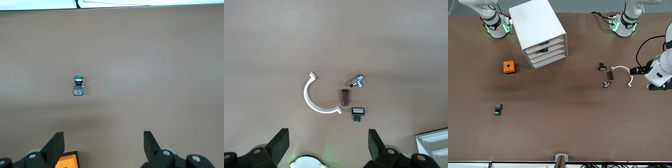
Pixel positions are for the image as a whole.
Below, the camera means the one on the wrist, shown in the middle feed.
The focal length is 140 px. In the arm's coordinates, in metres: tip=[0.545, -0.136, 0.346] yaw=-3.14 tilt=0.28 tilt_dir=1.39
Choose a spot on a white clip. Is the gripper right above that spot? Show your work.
White clip: pixel (309, 101)
Where the gripper would land: (339, 67)
Error right in the image ~ -0.121 m
Error up in the image ~ -0.135 m
Image right, in the arm's axes = (cos(yaw), sin(yaw)) = (cos(-3.14), sin(-3.14)) = (-1.000, -0.002)
Image up, in the arm's axes = (-sin(yaw), cos(yaw)) = (0.002, -1.000)
Move = error right * image right + error up * image up = -0.121 * (-1.000, -0.002) + (-0.135) * (0.002, -1.000) = (0.121, 0.135) m
New position = tip + move = (0.545, -0.136) + (0.121, 0.135) = (0.666, -0.001) m
Distance to move = sqrt(0.121**2 + 0.135**2) = 0.181 m
Lined up (within 0.02 m)? 0.181 >= 0.02, so no
